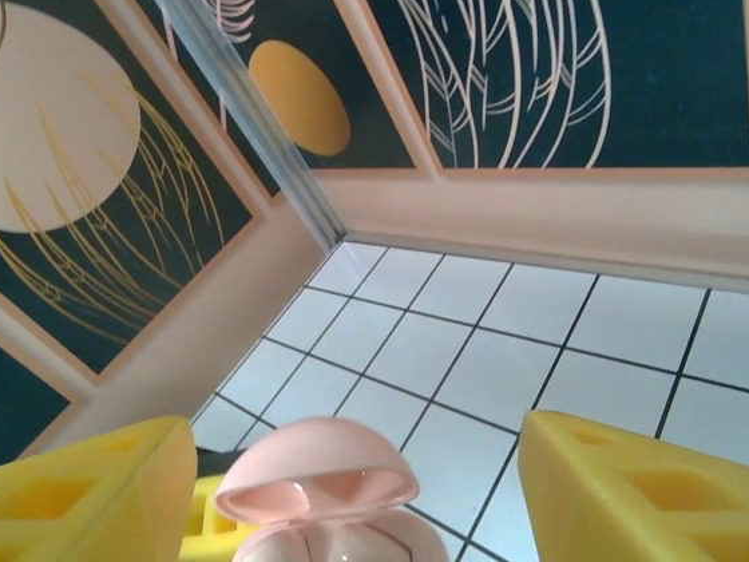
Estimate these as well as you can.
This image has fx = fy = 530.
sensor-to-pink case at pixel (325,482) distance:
4.5 in.
